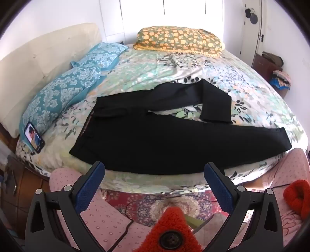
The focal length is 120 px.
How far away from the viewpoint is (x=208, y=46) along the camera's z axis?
0.916 meters

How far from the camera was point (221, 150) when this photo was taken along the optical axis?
0.335 meters

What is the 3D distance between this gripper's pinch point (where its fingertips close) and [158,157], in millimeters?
219

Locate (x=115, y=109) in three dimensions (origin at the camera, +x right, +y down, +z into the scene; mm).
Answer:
(-158, -74, 474)

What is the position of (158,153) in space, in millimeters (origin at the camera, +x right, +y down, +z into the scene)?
(14, 77, 349)

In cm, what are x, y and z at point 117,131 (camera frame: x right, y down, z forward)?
(-12.9, 1.2, 41.4)

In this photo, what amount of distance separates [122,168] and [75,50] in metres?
1.196

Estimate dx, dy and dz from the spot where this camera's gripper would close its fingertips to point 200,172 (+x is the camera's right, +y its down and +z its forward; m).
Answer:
(0.135, 0.092, 0.178)

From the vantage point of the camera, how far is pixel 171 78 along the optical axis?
0.676 metres

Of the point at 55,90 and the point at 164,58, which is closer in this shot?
the point at 55,90

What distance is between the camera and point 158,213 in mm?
575

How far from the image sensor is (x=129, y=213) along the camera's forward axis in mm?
580

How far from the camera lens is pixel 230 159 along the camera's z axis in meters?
0.312

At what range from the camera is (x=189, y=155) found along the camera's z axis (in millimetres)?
340

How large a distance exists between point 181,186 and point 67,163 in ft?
1.317

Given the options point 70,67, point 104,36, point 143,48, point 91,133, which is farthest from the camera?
point 104,36

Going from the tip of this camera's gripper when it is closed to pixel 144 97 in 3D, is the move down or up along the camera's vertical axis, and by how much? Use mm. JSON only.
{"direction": "up", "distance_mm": 173}

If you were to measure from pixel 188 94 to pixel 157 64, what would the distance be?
1.597 feet

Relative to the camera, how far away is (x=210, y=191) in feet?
2.060

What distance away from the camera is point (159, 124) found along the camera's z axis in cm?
42.2

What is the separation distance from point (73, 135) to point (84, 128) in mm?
64

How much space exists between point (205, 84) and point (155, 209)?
2.504ft

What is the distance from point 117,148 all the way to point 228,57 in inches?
56.91

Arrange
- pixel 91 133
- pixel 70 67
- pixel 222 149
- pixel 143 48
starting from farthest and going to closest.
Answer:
1. pixel 143 48
2. pixel 70 67
3. pixel 91 133
4. pixel 222 149

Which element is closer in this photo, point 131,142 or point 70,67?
point 131,142

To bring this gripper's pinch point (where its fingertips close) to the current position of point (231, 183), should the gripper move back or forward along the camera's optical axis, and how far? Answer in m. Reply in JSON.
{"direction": "back", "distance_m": 0.062}

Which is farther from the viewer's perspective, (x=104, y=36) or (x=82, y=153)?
(x=104, y=36)
